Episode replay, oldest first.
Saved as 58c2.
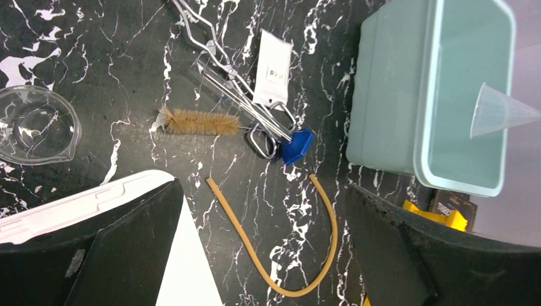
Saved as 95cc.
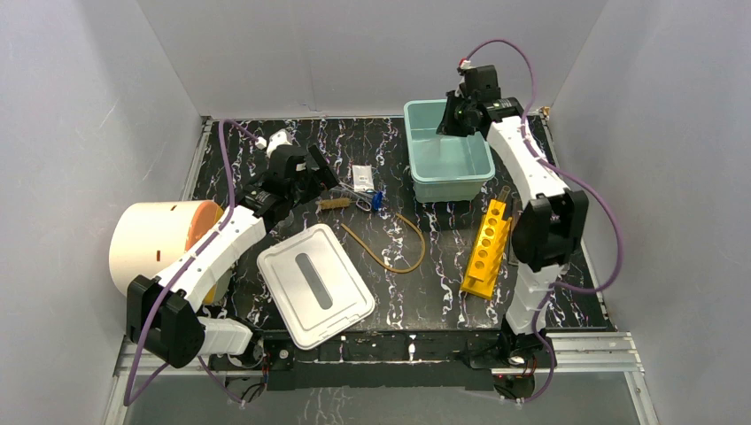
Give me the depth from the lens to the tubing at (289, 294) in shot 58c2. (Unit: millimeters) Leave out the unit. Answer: 392
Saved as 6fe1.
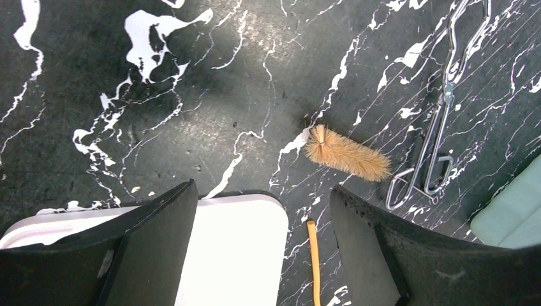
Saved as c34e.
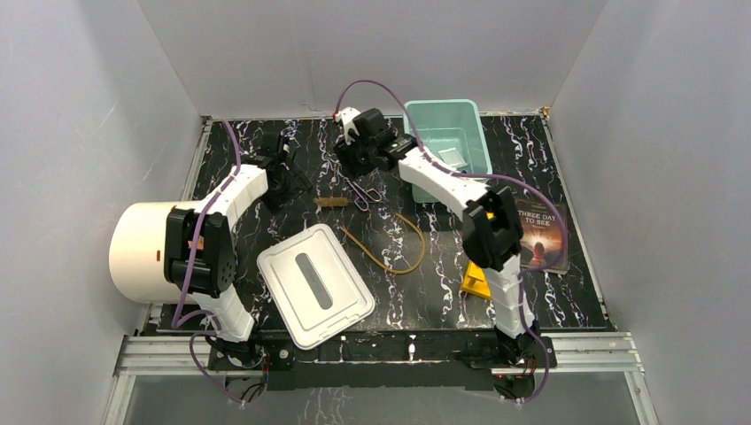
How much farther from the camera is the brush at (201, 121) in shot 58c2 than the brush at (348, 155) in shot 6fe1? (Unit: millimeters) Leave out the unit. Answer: 95
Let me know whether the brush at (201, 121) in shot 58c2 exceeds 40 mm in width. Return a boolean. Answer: False
